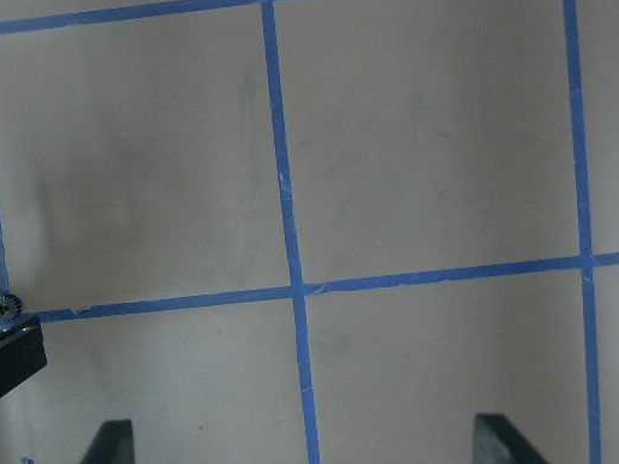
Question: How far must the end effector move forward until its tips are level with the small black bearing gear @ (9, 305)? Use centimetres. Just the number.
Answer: 30.7

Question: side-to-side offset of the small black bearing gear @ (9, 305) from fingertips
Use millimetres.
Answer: left 223

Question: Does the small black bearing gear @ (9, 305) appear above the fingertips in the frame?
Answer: yes

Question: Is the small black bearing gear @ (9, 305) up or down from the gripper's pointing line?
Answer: down

